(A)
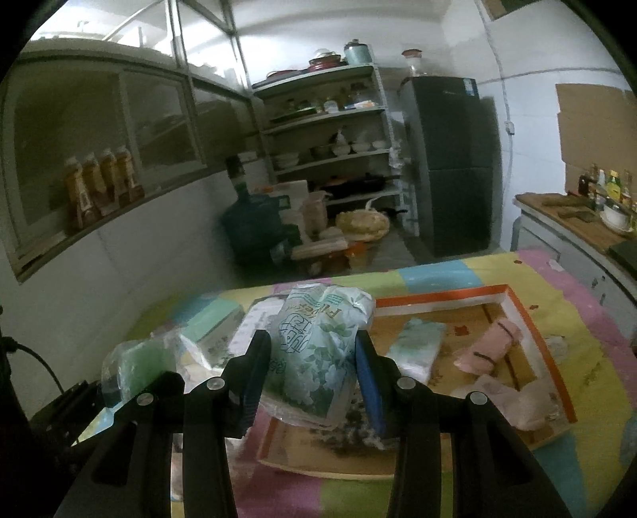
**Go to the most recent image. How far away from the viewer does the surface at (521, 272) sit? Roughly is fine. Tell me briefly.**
The surface at (521, 272) lies at roughly 323mm from the camera.

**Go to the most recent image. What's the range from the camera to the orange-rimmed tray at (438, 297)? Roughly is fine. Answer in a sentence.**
The camera is separated from the orange-rimmed tray at (438, 297) by 303mm.

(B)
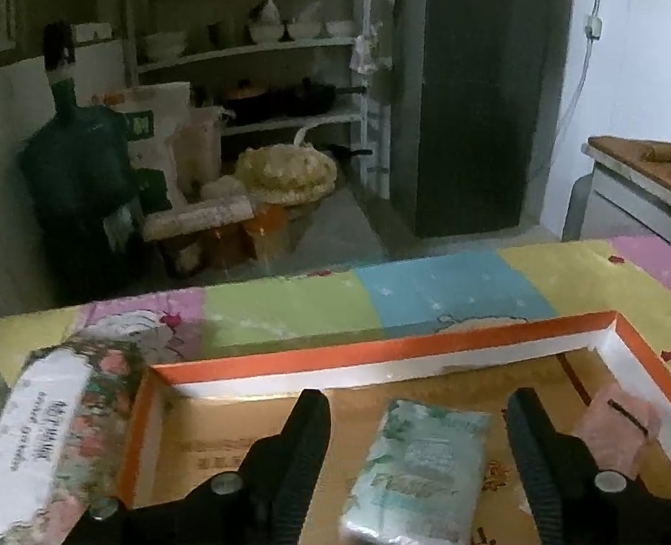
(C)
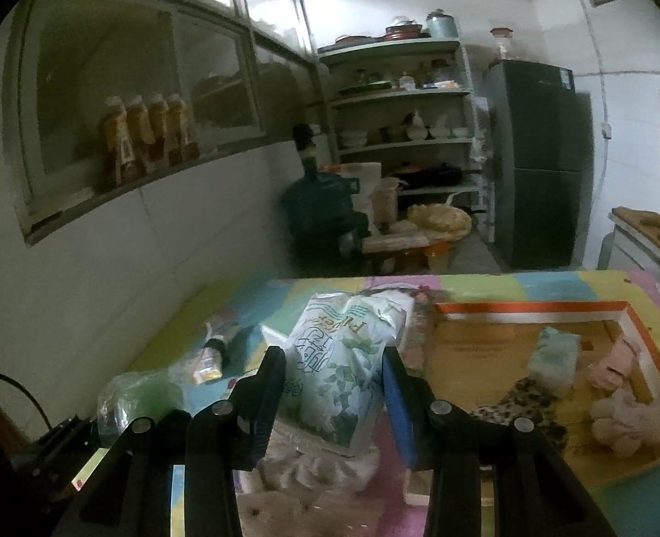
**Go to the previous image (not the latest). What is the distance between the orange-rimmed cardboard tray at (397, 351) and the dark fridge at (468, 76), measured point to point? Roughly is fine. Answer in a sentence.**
Taking depth into account, the orange-rimmed cardboard tray at (397, 351) and the dark fridge at (468, 76) are 1692mm apart.

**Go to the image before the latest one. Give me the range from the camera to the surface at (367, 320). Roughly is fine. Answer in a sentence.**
Seen from the camera, the surface at (367, 320) lies at a depth of 310mm.

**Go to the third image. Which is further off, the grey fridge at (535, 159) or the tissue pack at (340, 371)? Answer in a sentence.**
From the camera's viewpoint, the farther of the grey fridge at (535, 159) and the tissue pack at (340, 371) is the grey fridge.

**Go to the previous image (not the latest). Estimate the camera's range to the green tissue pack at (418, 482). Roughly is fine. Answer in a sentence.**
The depth at the green tissue pack at (418, 482) is 162mm.

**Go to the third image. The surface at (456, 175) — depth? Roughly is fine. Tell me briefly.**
The surface at (456, 175) is at a depth of 1775mm.

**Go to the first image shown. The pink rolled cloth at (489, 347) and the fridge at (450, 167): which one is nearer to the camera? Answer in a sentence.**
Between the fridge at (450, 167) and the pink rolled cloth at (489, 347), the nearer to the camera turns out to be the pink rolled cloth.

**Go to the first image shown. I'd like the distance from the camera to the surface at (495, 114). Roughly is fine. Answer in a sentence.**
Looking through the camera, the surface at (495, 114) is about 1227mm away.

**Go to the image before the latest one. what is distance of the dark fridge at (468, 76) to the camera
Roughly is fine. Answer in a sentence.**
Seen from the camera, the dark fridge at (468, 76) lies at a depth of 1609mm.

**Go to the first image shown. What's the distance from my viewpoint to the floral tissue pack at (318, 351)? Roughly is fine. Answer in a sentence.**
The floral tissue pack at (318, 351) has a depth from the camera of 109mm.

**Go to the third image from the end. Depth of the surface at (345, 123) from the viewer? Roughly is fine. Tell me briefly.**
The depth at the surface at (345, 123) is 1804mm.

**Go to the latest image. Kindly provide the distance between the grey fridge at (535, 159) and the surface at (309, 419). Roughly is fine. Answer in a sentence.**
The 3D distance between the grey fridge at (535, 159) and the surface at (309, 419) comes to 1960mm.

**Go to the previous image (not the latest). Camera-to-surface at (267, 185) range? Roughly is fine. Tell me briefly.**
The depth of the surface at (267, 185) is 1166mm.

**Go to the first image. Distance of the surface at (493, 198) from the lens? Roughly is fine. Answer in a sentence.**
The z-distance from the camera to the surface at (493, 198) is 1594mm.

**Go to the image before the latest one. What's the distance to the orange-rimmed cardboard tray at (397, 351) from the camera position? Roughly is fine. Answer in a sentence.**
The distance between the lens and the orange-rimmed cardboard tray at (397, 351) is 240mm.

